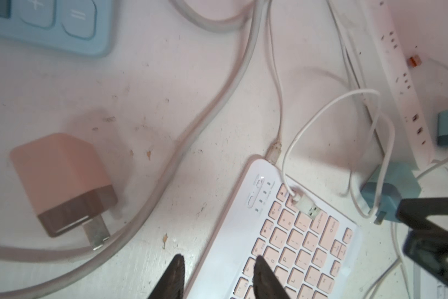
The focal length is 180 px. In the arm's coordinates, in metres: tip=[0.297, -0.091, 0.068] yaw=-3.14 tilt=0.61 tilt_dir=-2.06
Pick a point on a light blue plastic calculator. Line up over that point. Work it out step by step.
Light blue plastic calculator: at (70, 25)
Going straight down, the gripper lands at: (195, 232)
Gap right in the image ≈ -0.082 m
Gap up in the image ≈ 0.130 m
Image right, in the arm's axes = (cos(yaw), sin(yaw)) = (cos(-3.14), sin(-3.14)) = (-1.000, -0.002)
Image up, in the arm's axes = (-sin(yaw), cos(yaw)) = (0.002, -1.000)
Move = gap right × image right + gap up × image up = -0.082 × (-1.000, -0.002) + 0.130 × (0.002, -1.000) = (0.082, -0.130) m
Goal = tip + move = (0.297, -0.091) + (0.082, -0.130) = (0.379, -0.221) m
Distance to move = √(0.082² + (-0.130)²) = 0.154 m
Lined up before the move (within 0.02 m)? 0.154 ≥ 0.02, so no
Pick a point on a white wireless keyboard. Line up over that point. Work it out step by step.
White wireless keyboard: at (309, 250)
Going straight down, the gripper lands at: (195, 232)
Gap right in the image ≈ 0.111 m
Gap up in the image ≈ -0.025 m
Image right, in the arm's axes = (cos(yaw), sin(yaw)) = (cos(-3.14), sin(-3.14)) = (-1.000, -0.002)
Image up, in the arm's axes = (-sin(yaw), cos(yaw)) = (0.002, -1.000)
Move = gap right × image right + gap up × image up = 0.111 × (-1.000, -0.002) + (-0.025) × (0.002, -1.000) = (-0.111, 0.025) m
Goal = tip + move = (0.297, -0.091) + (-0.111, 0.025) = (0.186, -0.066) m
Distance to move = √((-0.111)² + 0.025²) = 0.114 m
Lined up before the move (within 0.02 m)? 0.114 ≥ 0.02, so no
